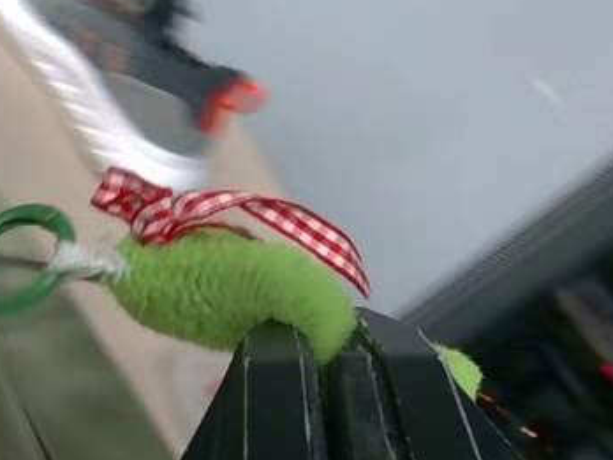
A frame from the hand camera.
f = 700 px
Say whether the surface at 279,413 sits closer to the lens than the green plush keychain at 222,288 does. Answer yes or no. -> Yes.
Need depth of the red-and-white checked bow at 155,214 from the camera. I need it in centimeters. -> ~11.0 centimeters.
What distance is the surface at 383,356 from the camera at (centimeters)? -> ~7.9 centimeters.
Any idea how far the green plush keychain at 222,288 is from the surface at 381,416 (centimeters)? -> ~3.2 centimeters.
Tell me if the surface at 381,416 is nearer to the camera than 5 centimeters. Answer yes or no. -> No.
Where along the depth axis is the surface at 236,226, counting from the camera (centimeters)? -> ~10.8 centimeters.
